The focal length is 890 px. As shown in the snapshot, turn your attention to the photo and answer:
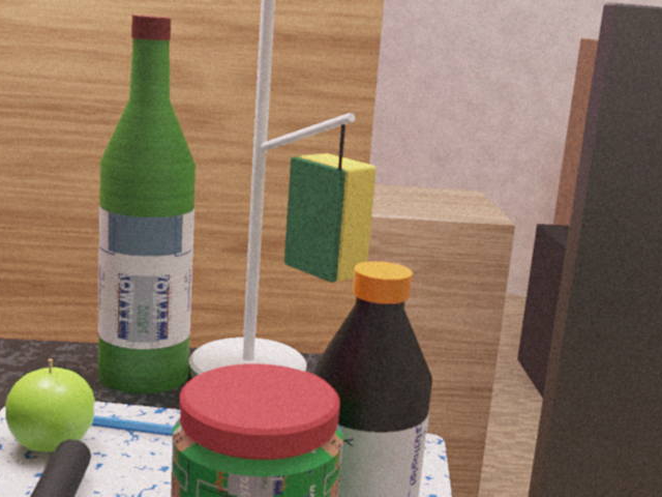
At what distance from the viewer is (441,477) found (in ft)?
2.086

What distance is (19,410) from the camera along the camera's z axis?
0.605m

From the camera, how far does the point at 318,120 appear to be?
964mm

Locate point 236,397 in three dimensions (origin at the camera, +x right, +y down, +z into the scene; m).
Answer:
(-0.043, 0.068, 0.407)

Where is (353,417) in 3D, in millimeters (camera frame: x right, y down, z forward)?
(11, 86, 451)

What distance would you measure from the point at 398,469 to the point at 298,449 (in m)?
0.094

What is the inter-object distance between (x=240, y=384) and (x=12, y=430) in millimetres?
266

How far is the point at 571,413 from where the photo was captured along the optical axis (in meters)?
1.538

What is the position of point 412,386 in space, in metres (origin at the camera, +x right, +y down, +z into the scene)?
(0.042, 0.071, 0.453)

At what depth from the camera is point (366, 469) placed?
45.7 centimetres

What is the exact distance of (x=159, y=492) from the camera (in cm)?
59.1

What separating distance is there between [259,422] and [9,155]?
0.675 m

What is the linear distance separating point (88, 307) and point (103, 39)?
0.973ft

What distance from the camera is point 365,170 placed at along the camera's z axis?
686 mm

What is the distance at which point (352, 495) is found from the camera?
0.462m

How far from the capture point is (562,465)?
156.5 cm

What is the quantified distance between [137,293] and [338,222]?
6.81 inches
